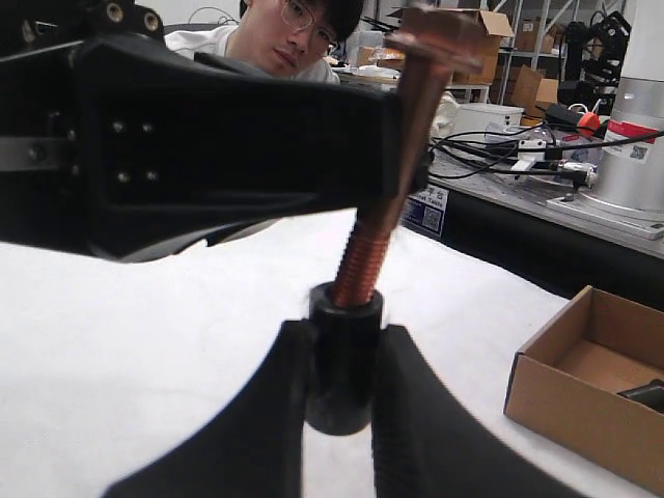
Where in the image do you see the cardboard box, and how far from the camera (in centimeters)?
(564, 399), 30.0 centimeters

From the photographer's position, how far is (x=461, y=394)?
349mm

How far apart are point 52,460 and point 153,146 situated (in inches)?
9.48

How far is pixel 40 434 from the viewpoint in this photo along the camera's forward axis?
0.288m

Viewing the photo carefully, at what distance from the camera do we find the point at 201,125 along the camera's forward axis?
10.7 cm

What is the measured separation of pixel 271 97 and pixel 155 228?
3.8 centimetres

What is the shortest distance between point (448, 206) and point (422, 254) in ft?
0.415

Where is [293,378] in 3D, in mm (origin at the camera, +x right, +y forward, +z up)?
(-9, 90, -27)

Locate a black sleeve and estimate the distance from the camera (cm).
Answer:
[342,363], 11.1 cm

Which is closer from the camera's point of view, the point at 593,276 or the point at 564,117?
the point at 593,276

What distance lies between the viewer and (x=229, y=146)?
4.16 inches

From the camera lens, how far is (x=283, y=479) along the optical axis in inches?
2.48

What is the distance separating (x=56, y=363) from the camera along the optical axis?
348 mm

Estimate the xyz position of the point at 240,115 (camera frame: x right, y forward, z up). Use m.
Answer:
(-0.021, 0.103, 0.023)

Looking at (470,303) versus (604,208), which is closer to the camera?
(470,303)

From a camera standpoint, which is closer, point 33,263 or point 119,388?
point 119,388

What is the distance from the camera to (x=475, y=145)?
81.4 cm

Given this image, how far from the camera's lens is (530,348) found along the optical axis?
1.071ft

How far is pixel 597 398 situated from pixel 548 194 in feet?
1.316
